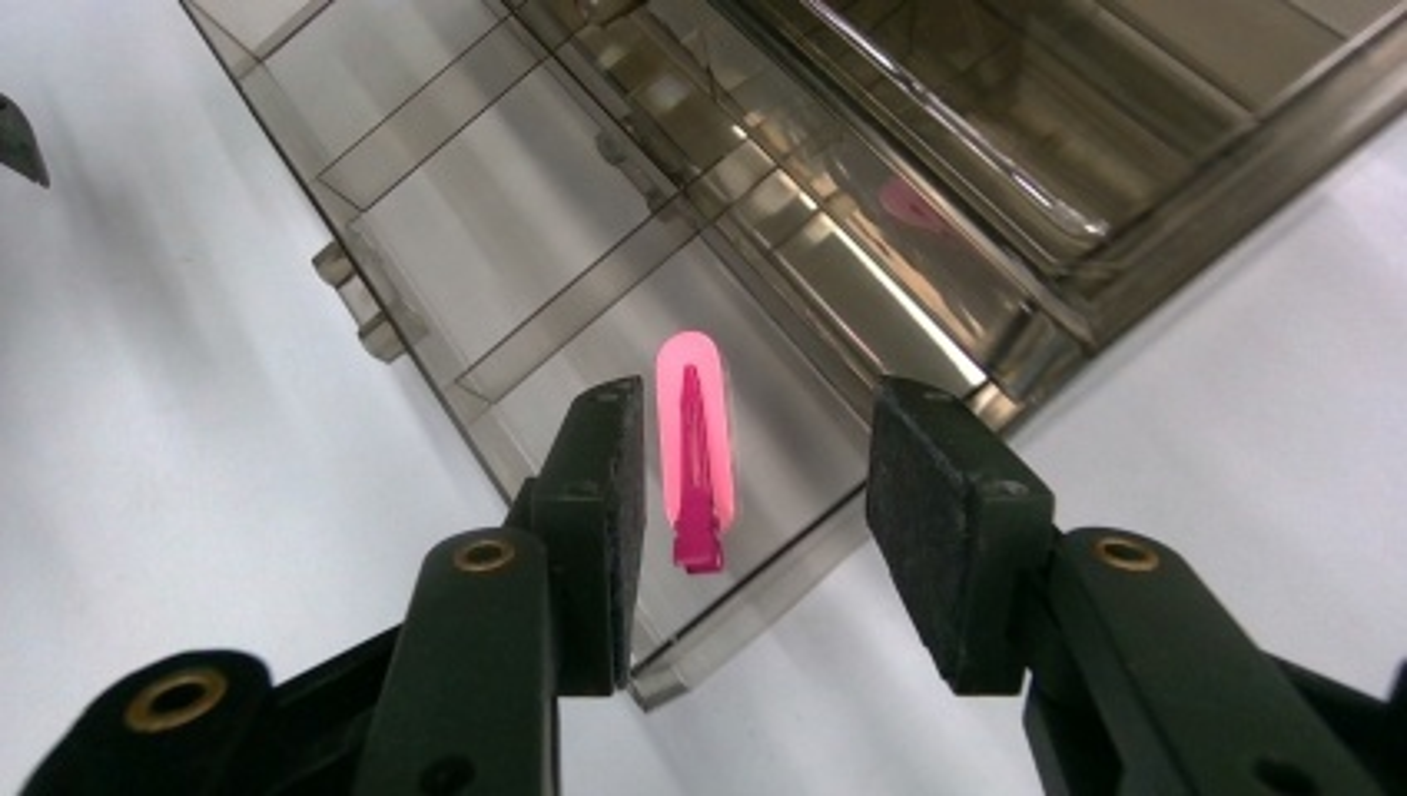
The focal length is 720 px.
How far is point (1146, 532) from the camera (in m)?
0.166
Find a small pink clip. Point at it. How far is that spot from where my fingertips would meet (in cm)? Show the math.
Where the fingertips would meet: pixel (759, 439), depth ≈ 11.2 cm
Small pink clip: pixel (695, 449), depth ≈ 14.5 cm
Forward = object depth − fingertip depth = 14.5 − 11.2 = 3.3 cm
Right of the fingertips ≈ -1.0 cm
Down from the fingertips ≈ 0.4 cm
Straight-line distance = √(forward² + right² + down²) = √(3.3² + (-1.0)² + 0.4²) = 3.5 cm
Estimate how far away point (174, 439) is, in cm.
21.8
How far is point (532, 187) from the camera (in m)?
0.229
